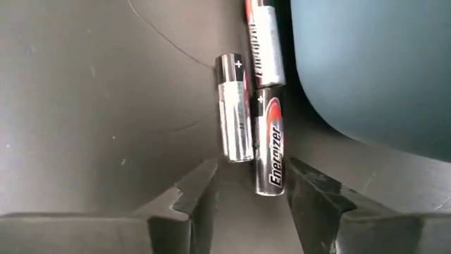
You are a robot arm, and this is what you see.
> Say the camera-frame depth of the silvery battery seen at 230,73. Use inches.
4.3 in
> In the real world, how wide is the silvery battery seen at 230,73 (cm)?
1.4 cm
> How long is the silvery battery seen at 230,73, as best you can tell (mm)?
51 mm
